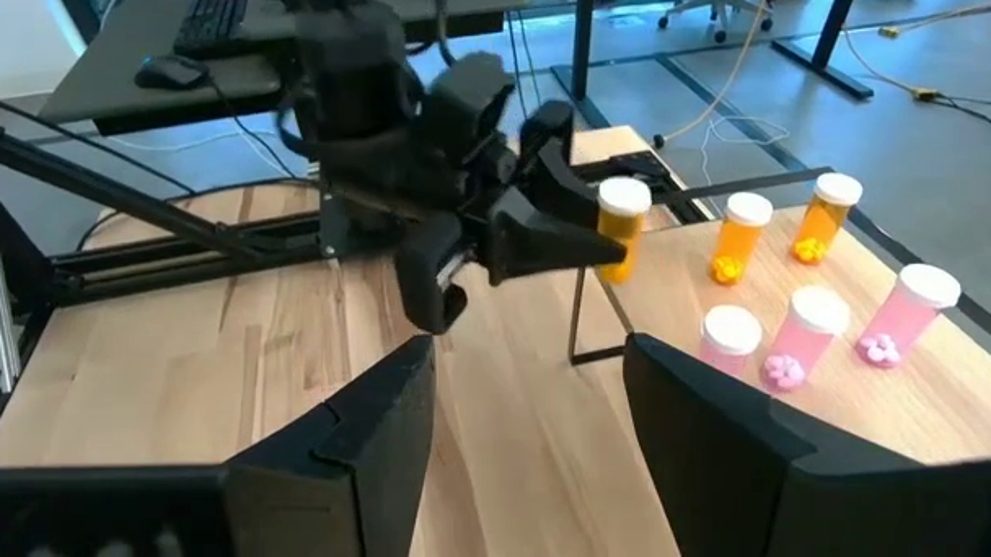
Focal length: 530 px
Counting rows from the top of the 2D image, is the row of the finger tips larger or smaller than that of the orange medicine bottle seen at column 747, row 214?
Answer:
larger
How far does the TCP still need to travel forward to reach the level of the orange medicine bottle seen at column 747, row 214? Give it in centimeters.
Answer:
22.3
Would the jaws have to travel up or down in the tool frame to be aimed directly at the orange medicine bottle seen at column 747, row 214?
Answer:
down
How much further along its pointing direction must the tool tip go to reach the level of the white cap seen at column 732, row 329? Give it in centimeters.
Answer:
13.6
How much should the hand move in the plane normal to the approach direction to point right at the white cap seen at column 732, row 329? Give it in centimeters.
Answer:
right 11.0 / down 6.7
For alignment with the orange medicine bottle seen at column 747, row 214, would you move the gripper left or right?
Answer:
right
